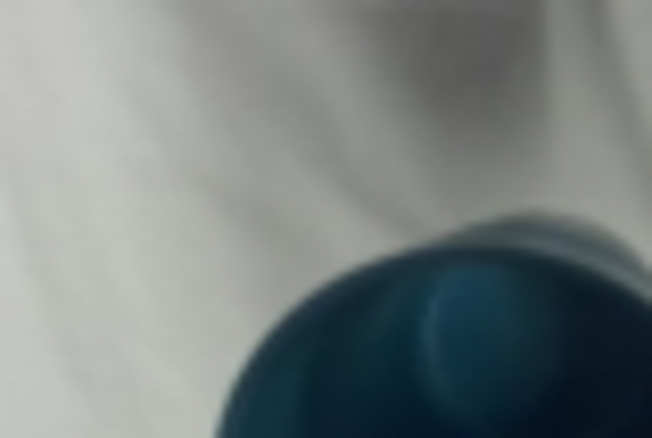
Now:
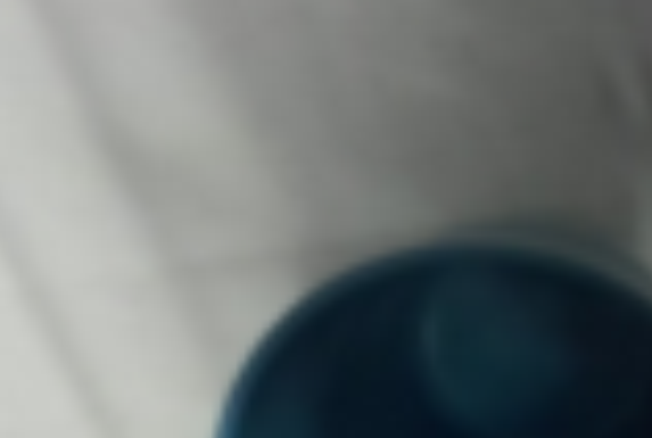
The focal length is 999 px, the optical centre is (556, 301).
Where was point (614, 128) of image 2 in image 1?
out of view
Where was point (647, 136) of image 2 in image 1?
out of view
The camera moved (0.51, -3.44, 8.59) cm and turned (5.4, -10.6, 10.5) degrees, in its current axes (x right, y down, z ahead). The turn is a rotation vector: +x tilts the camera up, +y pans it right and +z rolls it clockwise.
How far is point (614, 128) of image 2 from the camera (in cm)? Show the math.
Match in image 1: out of view, so can't triangulate
Depth ≈ 22.0 cm
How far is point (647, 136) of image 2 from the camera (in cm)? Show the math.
Match in image 1: out of view, so can't triangulate
Depth ≈ 22.0 cm
